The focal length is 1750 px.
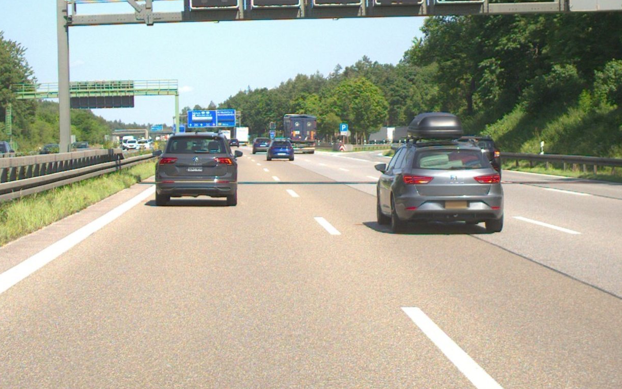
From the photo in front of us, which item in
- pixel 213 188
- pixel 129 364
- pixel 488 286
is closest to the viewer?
pixel 129 364

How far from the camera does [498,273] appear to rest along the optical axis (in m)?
19.1

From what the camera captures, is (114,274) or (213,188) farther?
(213,188)

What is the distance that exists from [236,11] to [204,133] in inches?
716

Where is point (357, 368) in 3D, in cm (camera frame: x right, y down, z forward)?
(30, 113, 1147)

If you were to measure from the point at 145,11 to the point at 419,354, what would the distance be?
42975 mm

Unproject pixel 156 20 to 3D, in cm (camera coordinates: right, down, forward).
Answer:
(-480, -538, 5426)

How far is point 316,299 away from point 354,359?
4365mm

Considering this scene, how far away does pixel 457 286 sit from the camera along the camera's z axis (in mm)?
17628

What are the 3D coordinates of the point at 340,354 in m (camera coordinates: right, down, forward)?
(0.21, 1.10, 12.21)

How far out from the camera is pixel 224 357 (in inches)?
481

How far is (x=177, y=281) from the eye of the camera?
18.2 metres

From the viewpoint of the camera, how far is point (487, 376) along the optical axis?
11122 millimetres

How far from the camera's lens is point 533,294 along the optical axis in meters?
16.9

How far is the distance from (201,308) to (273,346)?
9.20 ft

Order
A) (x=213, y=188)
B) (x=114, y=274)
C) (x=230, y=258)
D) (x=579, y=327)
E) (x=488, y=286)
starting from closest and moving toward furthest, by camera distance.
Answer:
1. (x=579, y=327)
2. (x=488, y=286)
3. (x=114, y=274)
4. (x=230, y=258)
5. (x=213, y=188)

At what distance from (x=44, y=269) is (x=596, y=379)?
9645 millimetres

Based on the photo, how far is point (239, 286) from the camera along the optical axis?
17584 mm

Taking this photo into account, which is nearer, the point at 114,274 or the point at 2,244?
the point at 114,274

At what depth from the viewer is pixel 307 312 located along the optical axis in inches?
592

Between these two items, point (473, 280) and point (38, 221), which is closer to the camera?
point (473, 280)

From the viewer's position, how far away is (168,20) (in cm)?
5471

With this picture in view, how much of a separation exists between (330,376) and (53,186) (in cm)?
2345
